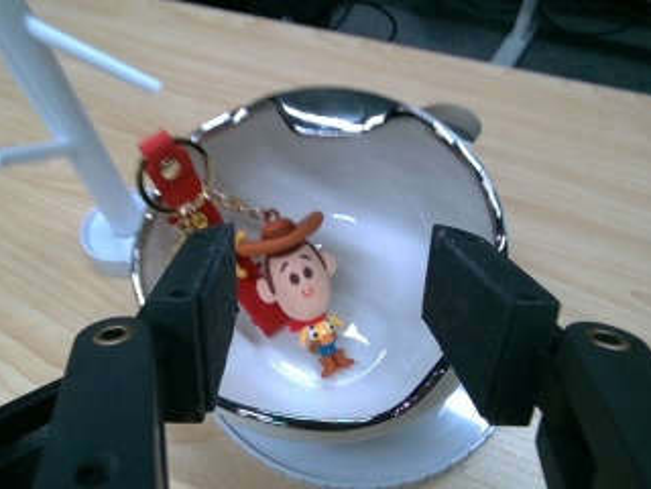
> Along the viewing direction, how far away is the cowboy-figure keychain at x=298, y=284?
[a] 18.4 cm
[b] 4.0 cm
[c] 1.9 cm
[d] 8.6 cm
a
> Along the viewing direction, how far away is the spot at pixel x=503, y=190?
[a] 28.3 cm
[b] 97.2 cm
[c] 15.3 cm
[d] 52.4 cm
a
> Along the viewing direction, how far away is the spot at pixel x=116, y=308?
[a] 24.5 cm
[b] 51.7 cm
a
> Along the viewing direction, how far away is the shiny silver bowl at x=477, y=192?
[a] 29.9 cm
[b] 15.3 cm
b
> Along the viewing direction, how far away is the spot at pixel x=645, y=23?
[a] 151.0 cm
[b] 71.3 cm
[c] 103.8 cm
a
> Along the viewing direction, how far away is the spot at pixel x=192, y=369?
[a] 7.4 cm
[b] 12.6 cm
a
